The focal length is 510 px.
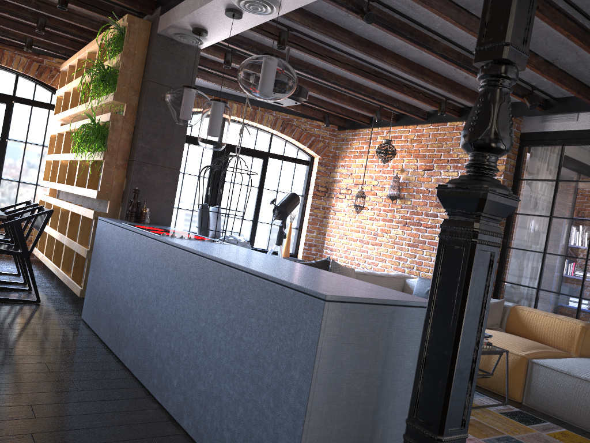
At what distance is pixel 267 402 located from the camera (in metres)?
1.89

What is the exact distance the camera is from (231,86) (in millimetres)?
6545

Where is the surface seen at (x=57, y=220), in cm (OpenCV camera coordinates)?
(-269, -5, 580)

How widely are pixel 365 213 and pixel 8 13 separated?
15.7ft

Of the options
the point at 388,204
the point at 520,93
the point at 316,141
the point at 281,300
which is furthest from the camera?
the point at 316,141

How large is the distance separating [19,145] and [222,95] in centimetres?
3811

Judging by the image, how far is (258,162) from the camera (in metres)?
45.2

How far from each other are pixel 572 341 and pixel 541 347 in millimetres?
383

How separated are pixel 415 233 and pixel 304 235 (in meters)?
2.02

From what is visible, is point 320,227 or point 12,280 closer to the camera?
point 12,280

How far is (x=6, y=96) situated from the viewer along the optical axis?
6591 millimetres

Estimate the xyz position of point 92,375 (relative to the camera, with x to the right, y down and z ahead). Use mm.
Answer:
(-1161, 864, 2928)

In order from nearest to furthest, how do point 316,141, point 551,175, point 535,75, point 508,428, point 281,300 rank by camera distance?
1. point 281,300
2. point 508,428
3. point 535,75
4. point 551,175
5. point 316,141

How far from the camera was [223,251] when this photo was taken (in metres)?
2.75

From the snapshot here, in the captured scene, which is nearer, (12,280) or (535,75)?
(535,75)

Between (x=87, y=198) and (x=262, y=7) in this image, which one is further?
(x=87, y=198)

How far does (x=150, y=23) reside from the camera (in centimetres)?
433

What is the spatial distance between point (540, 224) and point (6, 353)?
4896 millimetres

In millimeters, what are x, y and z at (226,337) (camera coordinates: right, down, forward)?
(-297, 486, 2203)

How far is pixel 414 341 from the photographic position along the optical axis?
1983 millimetres

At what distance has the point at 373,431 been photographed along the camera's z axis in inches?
74.8

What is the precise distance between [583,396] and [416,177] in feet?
11.5

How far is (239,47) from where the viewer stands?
4860 mm
